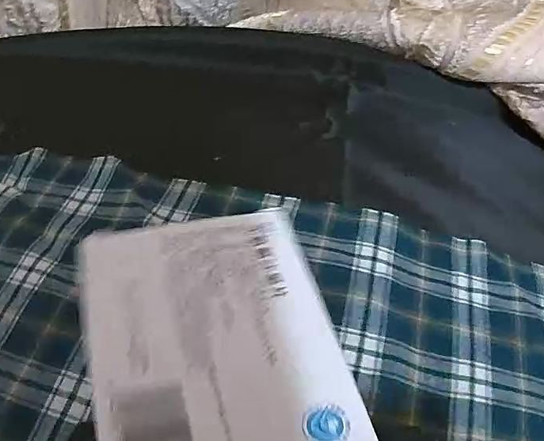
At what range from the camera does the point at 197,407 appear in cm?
10.5

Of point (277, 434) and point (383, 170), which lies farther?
point (383, 170)

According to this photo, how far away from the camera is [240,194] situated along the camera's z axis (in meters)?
0.192

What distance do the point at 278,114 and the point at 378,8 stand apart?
0.094 meters

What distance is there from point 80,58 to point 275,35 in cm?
11.9

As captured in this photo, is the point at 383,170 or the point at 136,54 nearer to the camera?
the point at 383,170

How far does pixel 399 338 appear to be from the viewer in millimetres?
148

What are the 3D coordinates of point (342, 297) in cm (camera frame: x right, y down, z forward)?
(2.3, 2.5, 15.9)

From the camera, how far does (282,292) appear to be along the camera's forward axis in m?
0.134

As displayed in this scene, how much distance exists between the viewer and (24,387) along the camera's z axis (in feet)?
0.406

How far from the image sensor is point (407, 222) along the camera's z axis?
7.46 inches

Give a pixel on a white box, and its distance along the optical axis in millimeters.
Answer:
(221,367), 115 millimeters

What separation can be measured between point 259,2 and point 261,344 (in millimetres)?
225

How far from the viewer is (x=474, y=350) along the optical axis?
0.147 m

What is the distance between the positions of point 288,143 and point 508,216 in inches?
4.12

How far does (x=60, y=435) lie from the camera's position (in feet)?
0.375

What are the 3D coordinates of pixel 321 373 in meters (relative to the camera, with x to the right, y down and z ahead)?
(0.013, 0.038, 0.118)

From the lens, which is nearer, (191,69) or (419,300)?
(419,300)
